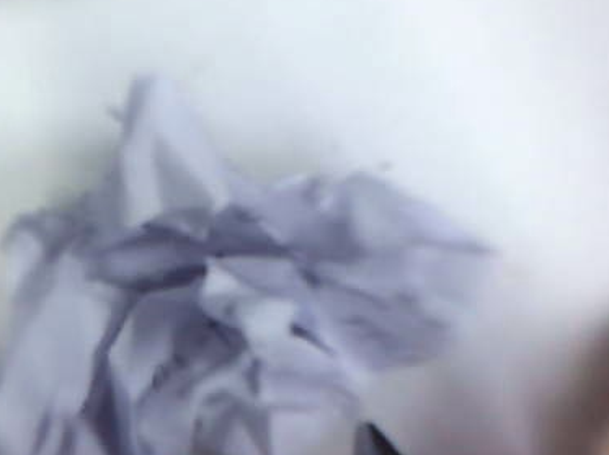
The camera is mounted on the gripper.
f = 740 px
To reach the bluish paper ball located at (222, 338), the hand has to go right.
